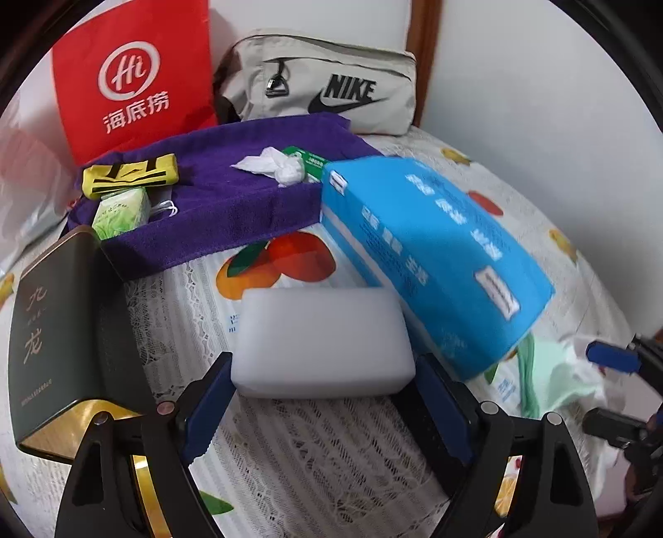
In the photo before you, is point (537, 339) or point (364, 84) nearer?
point (537, 339)

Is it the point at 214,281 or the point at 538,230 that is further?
the point at 538,230

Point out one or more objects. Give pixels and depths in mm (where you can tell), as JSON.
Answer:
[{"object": "blue tissue pack", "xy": [435, 257], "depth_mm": 112}, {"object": "green packet", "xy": [120, 211], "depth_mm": 152}, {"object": "yellow band", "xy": [129, 176]}, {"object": "purple towel", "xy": [232, 207], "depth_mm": 158}, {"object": "red bag", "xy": [133, 79]}, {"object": "grey Nike pouch", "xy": [332, 91], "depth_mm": 290}]

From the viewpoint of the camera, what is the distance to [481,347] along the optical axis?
0.090 meters

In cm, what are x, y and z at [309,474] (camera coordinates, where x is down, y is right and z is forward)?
(8.8, -0.8, 9.7)

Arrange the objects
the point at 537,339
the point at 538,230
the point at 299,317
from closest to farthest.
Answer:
1. the point at 299,317
2. the point at 537,339
3. the point at 538,230

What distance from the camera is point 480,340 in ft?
0.296

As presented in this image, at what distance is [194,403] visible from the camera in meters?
0.072

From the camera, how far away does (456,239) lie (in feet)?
0.383

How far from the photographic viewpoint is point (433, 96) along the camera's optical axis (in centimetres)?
47.7

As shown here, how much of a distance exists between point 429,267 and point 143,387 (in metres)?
0.156

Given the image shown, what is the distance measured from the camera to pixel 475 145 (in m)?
0.462

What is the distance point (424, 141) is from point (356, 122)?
147mm

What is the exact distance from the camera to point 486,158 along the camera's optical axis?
0.457 m

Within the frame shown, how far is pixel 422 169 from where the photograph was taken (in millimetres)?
162

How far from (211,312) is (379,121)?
1.287 feet

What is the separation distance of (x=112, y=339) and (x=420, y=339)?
16.0cm

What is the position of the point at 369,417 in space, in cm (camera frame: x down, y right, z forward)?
(6.6, 2.2, 11.7)
